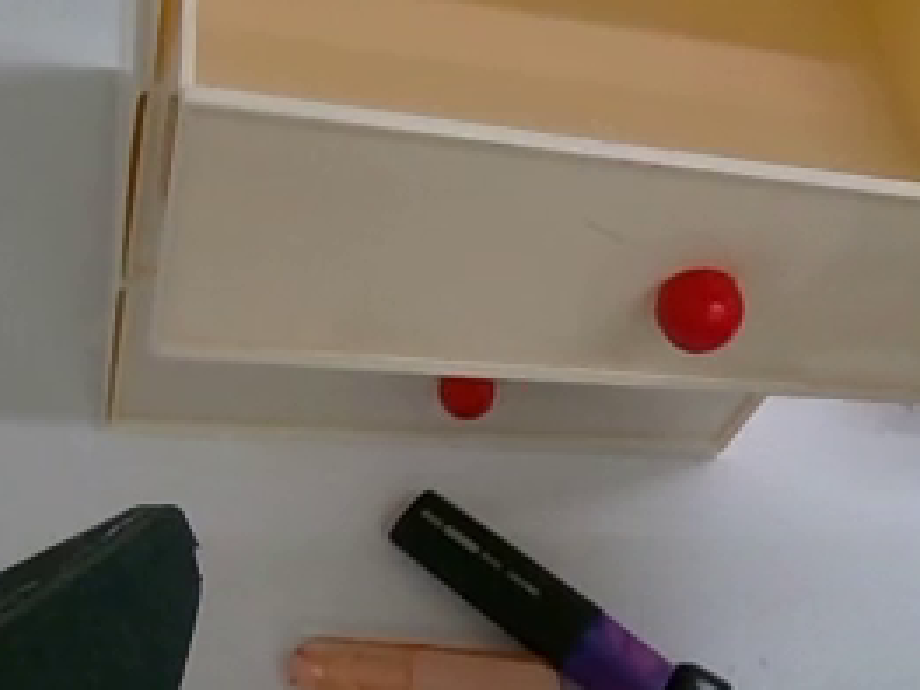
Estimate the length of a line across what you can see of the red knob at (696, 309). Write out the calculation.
Physical size ~ 1.9 cm
Endpoints: (655, 309), (743, 309)
Apparent size = 743 - 655 = 88 px
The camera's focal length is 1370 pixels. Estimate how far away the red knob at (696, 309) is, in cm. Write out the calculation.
Distance from the camera = focal length * physical size / apparent size = 1370 * 1.9 / 88 = 29.6 cm
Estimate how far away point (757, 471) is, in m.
0.539
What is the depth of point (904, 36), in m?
0.412
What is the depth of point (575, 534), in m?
0.493
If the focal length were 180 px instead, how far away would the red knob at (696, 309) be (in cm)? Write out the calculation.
Distance from the camera = focal length * physical size / apparent size = 180 * 1.9 / 88 = 3.9 cm
